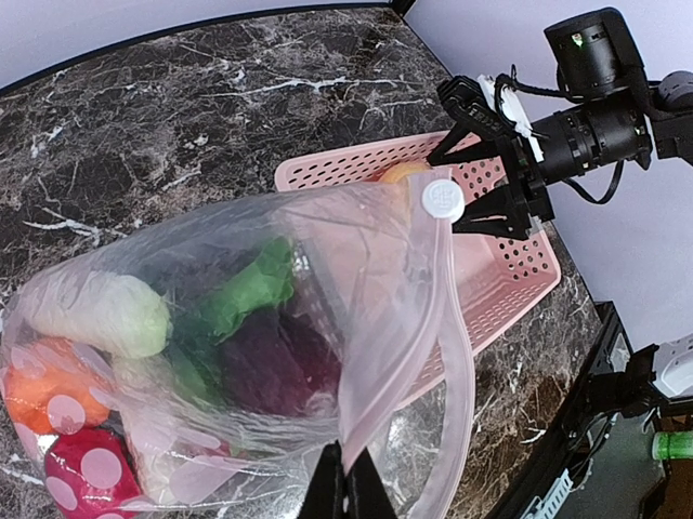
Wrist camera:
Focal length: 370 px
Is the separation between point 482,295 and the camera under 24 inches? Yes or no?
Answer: yes
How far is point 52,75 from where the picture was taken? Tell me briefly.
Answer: Roughly 11.5 inches from the viewpoint.
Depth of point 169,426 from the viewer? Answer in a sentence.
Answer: It's about 8.9 inches away.
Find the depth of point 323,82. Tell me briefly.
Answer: Around 17.3 inches.
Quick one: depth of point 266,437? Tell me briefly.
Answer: Somewhere near 10.2 inches.
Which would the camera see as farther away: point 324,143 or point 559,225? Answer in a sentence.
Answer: I'd go with point 559,225.
